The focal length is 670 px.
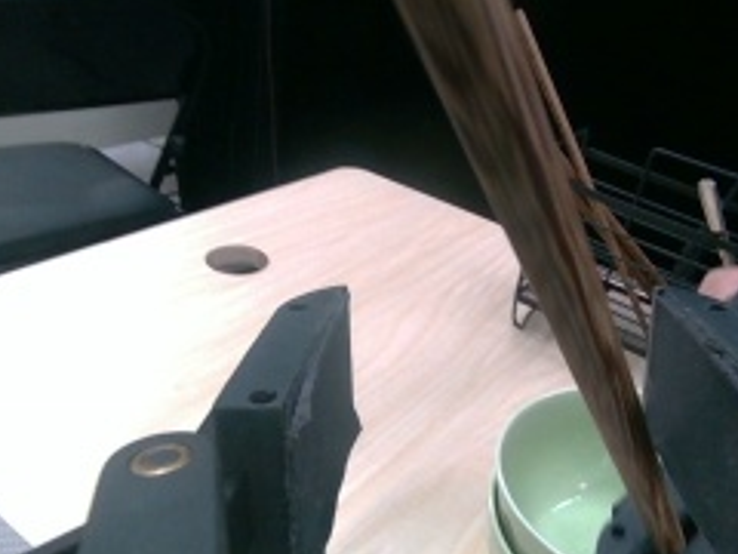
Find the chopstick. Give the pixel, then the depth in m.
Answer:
(524,189), 0.071 m

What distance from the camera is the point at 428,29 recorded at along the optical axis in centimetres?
6.2

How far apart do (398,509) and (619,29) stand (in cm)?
95.0

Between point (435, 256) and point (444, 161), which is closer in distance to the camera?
point (435, 256)

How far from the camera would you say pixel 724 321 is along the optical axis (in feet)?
0.280

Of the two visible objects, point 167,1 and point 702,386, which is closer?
point 702,386

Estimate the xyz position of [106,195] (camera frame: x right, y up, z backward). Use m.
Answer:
(-0.425, 0.132, -1.141)

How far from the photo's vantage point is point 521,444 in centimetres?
29.6

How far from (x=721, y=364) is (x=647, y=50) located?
109.5 centimetres

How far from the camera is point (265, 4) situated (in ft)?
4.988

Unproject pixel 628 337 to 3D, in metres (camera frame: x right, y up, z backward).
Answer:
(0.195, -0.045, -0.482)

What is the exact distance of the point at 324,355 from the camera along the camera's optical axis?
0.089m

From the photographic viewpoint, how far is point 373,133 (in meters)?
1.503

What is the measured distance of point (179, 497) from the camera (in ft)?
0.206

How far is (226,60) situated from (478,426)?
4.396ft

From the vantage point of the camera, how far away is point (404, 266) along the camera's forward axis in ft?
1.902

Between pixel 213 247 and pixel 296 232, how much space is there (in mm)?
77

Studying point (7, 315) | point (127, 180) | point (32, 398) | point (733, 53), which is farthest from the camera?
point (127, 180)
